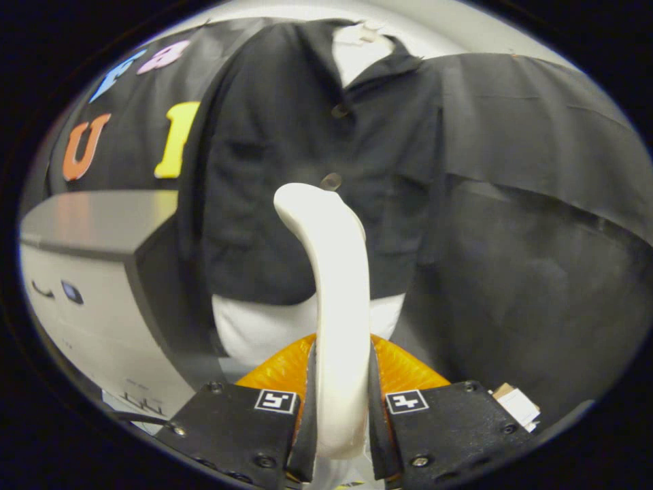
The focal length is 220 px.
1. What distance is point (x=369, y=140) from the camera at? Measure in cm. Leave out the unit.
27.9
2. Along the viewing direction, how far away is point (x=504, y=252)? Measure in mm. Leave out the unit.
470
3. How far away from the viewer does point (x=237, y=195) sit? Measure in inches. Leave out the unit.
10.2
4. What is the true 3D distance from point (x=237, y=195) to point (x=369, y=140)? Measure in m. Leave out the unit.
0.201
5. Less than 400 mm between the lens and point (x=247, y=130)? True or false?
true
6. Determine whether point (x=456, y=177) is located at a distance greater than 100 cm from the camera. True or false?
false
